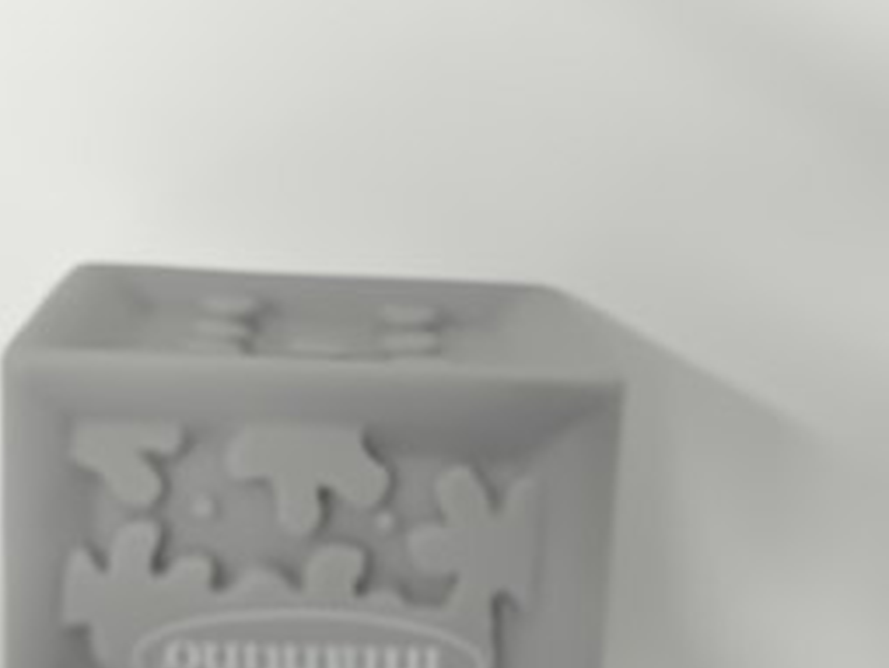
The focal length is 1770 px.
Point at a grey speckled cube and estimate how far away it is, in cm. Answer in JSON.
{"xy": [313, 501], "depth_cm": 15.8}
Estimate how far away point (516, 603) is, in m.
0.161
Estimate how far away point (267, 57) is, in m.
0.193
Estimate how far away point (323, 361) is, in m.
0.155
